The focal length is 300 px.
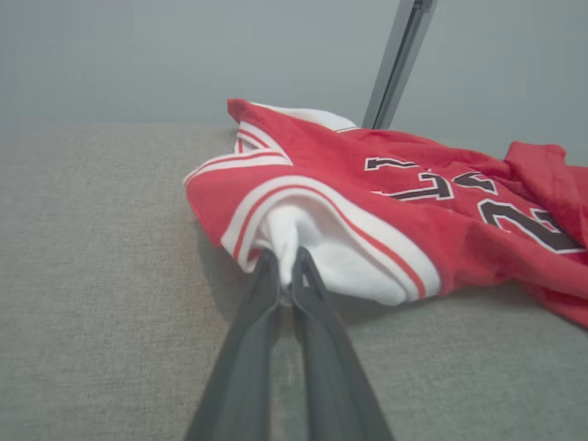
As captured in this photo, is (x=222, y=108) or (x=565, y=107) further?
(x=565, y=107)

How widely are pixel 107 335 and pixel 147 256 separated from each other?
49mm

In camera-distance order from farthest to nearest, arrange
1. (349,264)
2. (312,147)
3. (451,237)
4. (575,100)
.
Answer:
(575,100) > (312,147) > (451,237) > (349,264)

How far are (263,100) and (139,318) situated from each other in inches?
20.71

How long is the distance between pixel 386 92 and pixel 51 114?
2.108 ft

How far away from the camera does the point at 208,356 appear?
135mm

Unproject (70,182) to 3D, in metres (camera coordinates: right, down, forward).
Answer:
(-0.165, -0.028, 0.218)

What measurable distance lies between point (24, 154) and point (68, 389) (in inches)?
8.73

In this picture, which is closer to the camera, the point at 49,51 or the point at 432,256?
the point at 432,256

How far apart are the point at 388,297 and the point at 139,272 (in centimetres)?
13.1

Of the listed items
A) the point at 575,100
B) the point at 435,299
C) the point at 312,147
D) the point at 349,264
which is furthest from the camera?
the point at 575,100

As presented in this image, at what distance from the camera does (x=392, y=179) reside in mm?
233

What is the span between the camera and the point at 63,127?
29.1 centimetres

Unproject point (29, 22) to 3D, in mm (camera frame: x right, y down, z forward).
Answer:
(-396, -298, 436)

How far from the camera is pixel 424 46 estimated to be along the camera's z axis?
0.589 m

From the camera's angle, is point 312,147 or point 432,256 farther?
point 312,147

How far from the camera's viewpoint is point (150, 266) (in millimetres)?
168

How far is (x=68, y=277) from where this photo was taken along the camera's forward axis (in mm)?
156

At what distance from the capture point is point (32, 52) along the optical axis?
0.461 metres

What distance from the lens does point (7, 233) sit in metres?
0.174

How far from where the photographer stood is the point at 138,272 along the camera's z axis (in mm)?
163

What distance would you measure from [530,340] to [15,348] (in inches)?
10.31

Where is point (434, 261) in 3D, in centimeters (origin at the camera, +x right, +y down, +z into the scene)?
(6.1, 1.8, 13.0)
